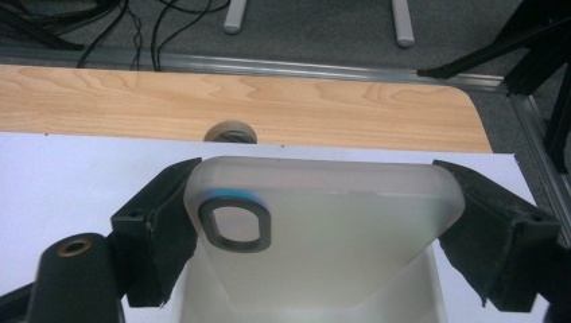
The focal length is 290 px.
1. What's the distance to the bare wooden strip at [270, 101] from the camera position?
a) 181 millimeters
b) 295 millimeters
b
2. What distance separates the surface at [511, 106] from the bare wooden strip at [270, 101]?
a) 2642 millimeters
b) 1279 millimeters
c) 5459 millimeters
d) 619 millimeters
b
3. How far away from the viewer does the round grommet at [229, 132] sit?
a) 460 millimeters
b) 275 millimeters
b
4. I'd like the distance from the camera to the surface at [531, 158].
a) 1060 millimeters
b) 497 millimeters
a
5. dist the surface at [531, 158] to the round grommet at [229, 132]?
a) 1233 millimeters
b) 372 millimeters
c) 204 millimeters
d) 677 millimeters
a
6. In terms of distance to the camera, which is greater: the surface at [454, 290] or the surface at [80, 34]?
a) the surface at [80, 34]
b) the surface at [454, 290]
a
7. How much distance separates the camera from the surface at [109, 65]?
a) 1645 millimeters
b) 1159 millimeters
b
